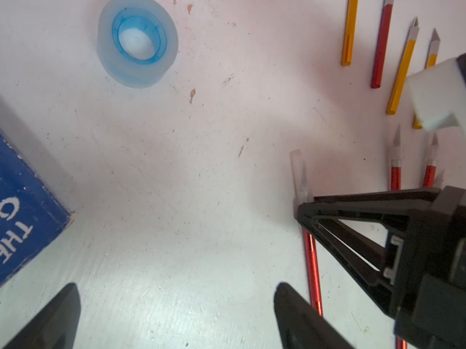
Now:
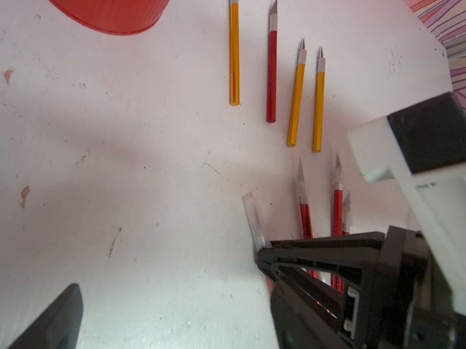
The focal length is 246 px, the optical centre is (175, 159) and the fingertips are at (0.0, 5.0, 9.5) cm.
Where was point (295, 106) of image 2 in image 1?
[399, 79]
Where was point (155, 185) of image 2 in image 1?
[275, 114]
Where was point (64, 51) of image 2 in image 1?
out of view
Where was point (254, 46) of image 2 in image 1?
[369, 17]
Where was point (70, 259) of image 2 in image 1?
[214, 149]
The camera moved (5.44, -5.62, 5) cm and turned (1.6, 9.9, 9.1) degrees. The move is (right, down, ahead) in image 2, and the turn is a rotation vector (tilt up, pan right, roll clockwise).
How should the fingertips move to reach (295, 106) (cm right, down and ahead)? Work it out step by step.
Match in image 1: (399, 79)
Lens distortion: small
With the camera's turn undone = (399, 79) rotated by (-1.6, -9.9, -9.1) degrees = (318, 69)
Shift in y = 69 - 106 = -37 px
Pixels from centre = 69 - 159 = -90 px
Depth = (focal length * move down - pixels from centre * move ahead) / shift = (246 * (-5.62) - (-90) * 5) / (-37) = (-1382.52 - (-450)) / (-37) = -932.52 / (-37) = 25.2 cm
Right of the camera ~ 12.2 cm
Down from the camera ~ -5.0 cm
From the fingertips = (right, down, depth) - fingertips = (12.2, -5.0, 25.2) - (0.0, 5.0, 9.5) = (12.2, -10.0, 15.7) cm
Between the fingers? no
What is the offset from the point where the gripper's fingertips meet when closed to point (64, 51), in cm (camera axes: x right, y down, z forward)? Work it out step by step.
Match in image 1: out of view, so can't triangulate
Depth ~ 15.3 cm
Right of the camera ~ -6.9 cm
Down from the camera ~ -6.3 cm
From the fingertips = (right, down, depth) - fingertips = (-6.9, -6.3, 15.3) - (0.0, 5.0, 9.5) = (-6.9, -11.3, 5.8) cm
Between the fingers? no
